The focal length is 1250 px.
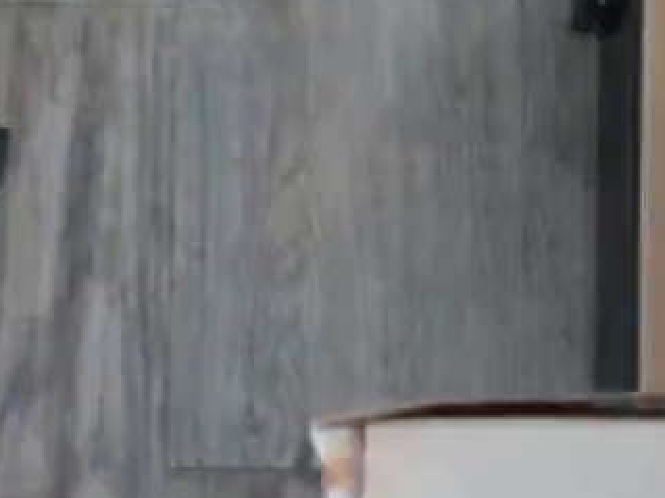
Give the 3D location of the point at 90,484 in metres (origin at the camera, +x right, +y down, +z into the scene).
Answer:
(-0.090, 0.088, 0.466)

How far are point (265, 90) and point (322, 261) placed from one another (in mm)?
70

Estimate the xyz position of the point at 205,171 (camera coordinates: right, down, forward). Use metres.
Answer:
(-0.049, -0.030, 0.485)

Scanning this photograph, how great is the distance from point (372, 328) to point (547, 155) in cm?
9.6

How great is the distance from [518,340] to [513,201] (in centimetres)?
5.4

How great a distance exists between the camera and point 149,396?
1.544 ft

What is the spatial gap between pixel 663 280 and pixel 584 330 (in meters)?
0.08

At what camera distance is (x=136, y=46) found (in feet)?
1.62

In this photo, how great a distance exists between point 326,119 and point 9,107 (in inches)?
4.81

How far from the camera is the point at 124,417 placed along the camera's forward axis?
470 millimetres

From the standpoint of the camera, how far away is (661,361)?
0.40m

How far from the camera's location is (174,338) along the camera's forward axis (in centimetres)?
47.4

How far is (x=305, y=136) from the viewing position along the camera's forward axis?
0.49 m

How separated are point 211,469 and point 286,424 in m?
0.03

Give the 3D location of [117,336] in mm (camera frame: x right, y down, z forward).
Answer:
(-81, 33, 475)

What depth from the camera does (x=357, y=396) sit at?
472 millimetres

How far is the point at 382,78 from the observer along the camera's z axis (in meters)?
0.49

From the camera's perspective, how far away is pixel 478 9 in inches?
19.54
